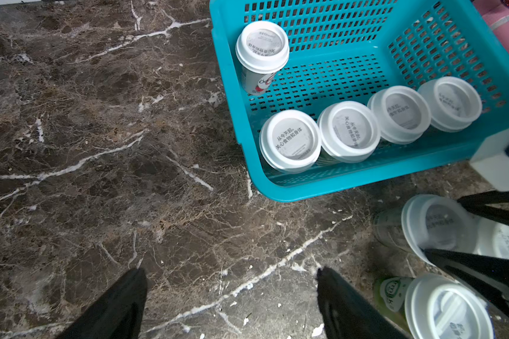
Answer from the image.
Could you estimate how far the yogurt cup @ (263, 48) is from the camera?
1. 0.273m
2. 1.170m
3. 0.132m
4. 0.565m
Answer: 1
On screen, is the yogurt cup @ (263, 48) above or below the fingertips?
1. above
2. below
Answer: 1
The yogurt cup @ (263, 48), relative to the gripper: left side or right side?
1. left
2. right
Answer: 2
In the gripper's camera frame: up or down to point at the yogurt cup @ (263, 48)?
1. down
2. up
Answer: 2
